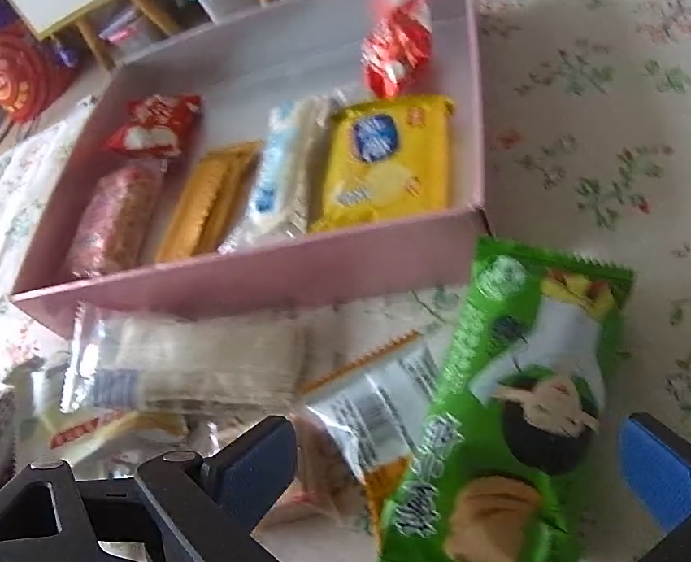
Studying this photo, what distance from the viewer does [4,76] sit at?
4.379 feet

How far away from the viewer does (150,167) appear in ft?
1.143

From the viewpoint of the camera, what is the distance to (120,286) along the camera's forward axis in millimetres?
264

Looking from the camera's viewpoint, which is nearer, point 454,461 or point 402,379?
point 454,461

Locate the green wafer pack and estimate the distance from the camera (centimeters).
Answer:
(515, 424), 15.6 centimeters

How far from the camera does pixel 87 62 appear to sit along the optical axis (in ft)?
4.740

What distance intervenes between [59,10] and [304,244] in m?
1.249

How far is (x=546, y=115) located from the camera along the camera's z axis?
271mm

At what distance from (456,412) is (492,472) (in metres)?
0.019

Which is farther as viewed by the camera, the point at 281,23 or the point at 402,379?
the point at 281,23

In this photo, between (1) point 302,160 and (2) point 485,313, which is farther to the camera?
(1) point 302,160

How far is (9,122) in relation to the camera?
4.893 feet

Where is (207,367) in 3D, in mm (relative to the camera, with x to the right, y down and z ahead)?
(-57, 35, 244)

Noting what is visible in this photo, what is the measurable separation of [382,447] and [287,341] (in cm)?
6.9

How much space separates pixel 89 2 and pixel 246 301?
3.839 ft

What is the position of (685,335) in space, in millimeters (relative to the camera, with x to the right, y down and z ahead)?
(118, 20, 188)

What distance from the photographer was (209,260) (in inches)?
9.45

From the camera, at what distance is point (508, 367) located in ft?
0.537
